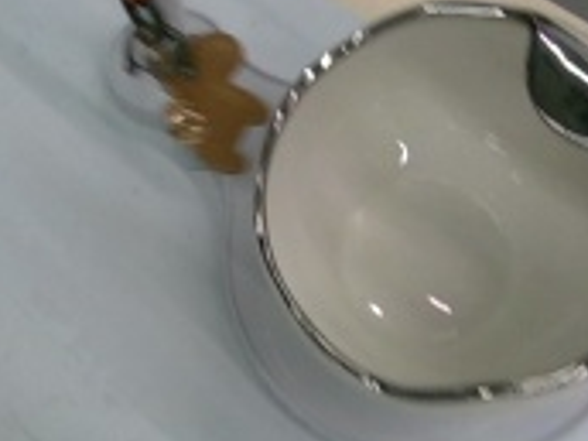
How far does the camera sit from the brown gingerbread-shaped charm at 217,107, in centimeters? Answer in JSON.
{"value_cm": 31.5}

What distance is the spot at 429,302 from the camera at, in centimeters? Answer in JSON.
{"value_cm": 30.2}

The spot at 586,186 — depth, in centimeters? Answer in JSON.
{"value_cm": 24.8}

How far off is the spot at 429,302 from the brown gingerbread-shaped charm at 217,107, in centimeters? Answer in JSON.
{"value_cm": 11.9}

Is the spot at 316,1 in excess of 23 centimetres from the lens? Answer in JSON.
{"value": true}

